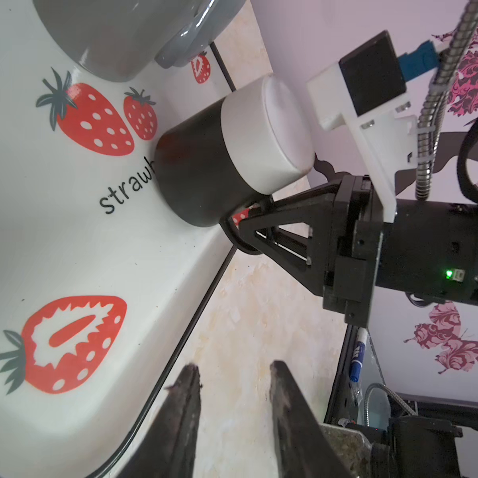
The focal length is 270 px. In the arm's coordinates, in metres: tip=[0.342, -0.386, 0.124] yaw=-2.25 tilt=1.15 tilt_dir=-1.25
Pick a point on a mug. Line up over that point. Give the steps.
Mug: at (238, 151)
Where the gripper would land: (88, 371)
Gap right in the image ≈ 0.032 m
Gap up in the image ≈ 0.124 m
Image right, in the arm's axes = (cos(yaw), sin(yaw)) = (cos(-2.25), sin(-2.25)) = (-0.628, -0.778)
Image up, in the arm's axes = (-sin(yaw), cos(yaw)) = (0.778, -0.628)
Move = gap right × image right + gap up × image up = 0.032 × (-0.628, -0.778) + 0.124 × (0.778, -0.628) = (0.076, -0.103) m
Target = tip + move = (0.342, -0.386) + (0.076, -0.103) = (0.418, -0.489) m
Length of the move = √(0.076² + (-0.103)²) = 0.128 m
Lined up to begin with (within 0.02 m)? 0.128 ≥ 0.02, so no
